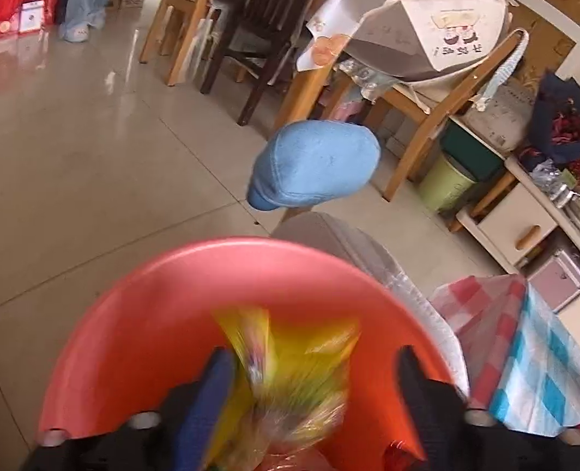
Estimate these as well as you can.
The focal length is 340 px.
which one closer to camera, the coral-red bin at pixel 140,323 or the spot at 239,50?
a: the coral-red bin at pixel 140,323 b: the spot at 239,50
a
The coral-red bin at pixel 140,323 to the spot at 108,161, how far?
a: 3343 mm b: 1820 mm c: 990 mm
c
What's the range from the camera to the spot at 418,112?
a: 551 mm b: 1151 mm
b
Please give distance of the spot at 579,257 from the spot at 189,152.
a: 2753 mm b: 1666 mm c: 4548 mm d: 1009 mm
b
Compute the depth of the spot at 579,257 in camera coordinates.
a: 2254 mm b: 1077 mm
b
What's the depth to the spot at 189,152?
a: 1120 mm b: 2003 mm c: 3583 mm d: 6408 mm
a
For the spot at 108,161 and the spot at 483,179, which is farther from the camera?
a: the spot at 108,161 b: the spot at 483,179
b
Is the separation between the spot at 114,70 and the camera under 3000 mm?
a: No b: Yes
b
